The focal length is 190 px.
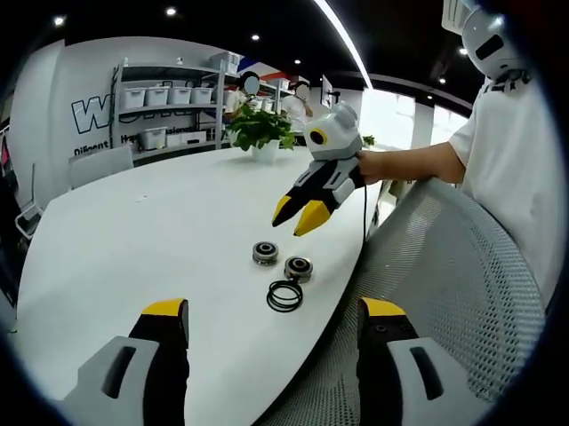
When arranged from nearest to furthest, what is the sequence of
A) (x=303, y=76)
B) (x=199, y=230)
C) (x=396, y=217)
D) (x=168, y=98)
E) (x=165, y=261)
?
(x=165, y=261), (x=396, y=217), (x=199, y=230), (x=168, y=98), (x=303, y=76)

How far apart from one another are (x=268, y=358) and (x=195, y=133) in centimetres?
285.4

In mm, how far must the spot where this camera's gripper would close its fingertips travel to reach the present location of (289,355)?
98

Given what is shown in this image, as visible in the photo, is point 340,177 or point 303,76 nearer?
point 340,177

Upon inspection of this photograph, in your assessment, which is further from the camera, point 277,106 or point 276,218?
point 277,106

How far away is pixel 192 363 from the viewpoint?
13.2 cm

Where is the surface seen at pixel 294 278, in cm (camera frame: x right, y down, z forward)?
(1.9, 8.7, 25.5)

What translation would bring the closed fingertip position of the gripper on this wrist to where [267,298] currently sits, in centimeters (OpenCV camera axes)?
(-2.2, 4.8, 11.1)

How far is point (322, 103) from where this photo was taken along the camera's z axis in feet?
5.998

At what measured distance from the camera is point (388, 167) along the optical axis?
28.2 cm

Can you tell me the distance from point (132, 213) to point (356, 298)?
0.539 m

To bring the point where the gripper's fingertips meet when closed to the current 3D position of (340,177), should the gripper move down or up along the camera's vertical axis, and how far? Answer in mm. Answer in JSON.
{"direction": "up", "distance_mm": 110}

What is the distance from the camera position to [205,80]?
2300 millimetres

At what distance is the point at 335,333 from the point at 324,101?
2.277 metres

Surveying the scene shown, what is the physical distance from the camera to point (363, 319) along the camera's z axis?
8.7 centimetres

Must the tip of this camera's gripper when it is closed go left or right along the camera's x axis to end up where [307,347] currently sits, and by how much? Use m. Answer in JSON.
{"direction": "right", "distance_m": 0.025}

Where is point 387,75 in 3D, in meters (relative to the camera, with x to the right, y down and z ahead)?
(2.706, -3.593, 3.198)

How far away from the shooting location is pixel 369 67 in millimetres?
3187

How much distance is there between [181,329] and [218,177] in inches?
26.95

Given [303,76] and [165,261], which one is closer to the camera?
[165,261]

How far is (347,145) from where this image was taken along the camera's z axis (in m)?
0.230

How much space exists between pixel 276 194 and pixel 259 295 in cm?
37.0

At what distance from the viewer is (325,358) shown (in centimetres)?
16.3

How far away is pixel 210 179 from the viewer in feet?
2.139

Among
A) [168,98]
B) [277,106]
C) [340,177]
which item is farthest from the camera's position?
[277,106]

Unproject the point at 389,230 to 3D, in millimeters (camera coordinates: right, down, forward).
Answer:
(208, 27, 317)

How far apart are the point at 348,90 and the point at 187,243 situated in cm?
632.3
